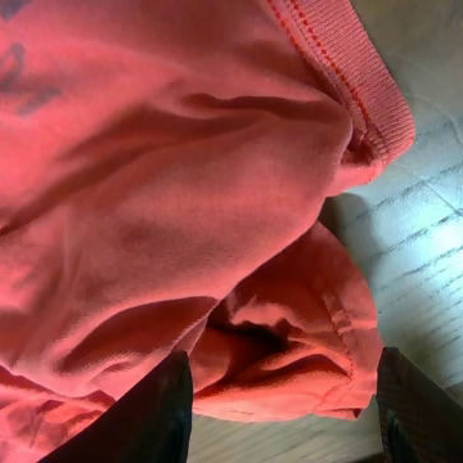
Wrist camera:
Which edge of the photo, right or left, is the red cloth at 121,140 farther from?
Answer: right
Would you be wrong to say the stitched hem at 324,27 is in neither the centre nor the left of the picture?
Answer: no
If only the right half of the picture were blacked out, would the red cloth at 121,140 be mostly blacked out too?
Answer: no
